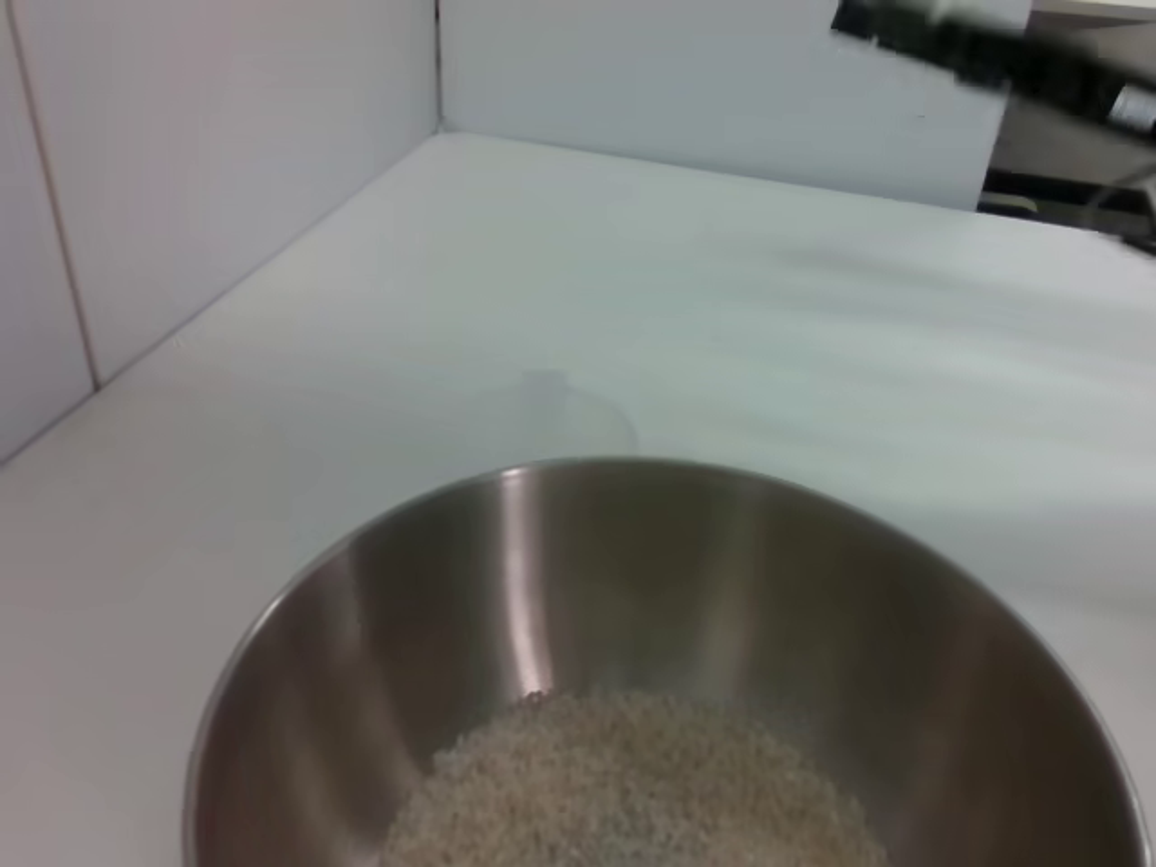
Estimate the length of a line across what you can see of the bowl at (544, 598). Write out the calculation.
Real size ≈ 22.2 cm
Edge pixels: (230, 661), (1057, 661)
Size in pixels = 1057 - 230 = 827 px
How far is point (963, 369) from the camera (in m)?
0.58
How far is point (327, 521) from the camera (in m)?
0.46
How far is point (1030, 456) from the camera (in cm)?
51.7
